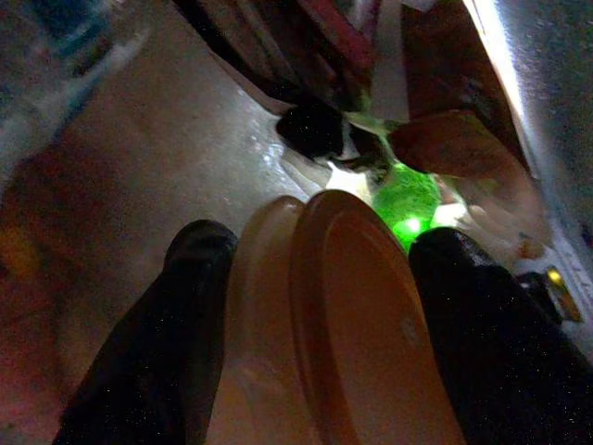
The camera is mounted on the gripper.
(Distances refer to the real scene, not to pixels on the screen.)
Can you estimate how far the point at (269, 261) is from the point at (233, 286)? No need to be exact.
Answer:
1 centimetre
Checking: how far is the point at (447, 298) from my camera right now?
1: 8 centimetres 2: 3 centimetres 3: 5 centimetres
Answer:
1
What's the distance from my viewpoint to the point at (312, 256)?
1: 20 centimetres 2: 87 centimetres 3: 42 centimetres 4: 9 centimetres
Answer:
4
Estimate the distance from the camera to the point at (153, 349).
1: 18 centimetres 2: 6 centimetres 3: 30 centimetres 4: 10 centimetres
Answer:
2
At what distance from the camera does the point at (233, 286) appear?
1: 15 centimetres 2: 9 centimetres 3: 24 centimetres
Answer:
2
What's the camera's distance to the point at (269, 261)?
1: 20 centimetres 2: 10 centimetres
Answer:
2
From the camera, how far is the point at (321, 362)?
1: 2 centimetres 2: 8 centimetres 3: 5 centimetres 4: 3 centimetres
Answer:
2
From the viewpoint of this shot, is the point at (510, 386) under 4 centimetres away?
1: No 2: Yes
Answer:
1
